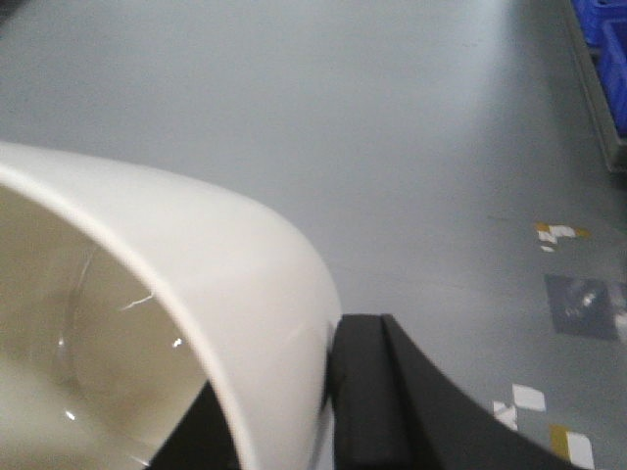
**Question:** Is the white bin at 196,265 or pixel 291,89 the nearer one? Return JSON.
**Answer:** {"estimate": "white bin at 196,265"}

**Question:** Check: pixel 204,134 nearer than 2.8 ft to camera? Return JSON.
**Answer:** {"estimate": false}

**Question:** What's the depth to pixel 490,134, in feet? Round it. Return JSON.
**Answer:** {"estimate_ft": 5}

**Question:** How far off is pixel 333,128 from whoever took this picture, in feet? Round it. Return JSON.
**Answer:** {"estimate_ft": 6}

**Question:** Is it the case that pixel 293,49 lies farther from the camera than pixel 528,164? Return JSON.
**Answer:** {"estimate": true}

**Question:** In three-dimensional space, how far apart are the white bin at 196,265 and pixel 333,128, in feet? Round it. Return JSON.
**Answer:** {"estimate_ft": 5}

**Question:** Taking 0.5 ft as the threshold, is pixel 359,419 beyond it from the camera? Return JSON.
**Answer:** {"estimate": false}

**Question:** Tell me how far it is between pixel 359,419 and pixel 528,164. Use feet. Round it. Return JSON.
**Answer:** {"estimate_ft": 5}

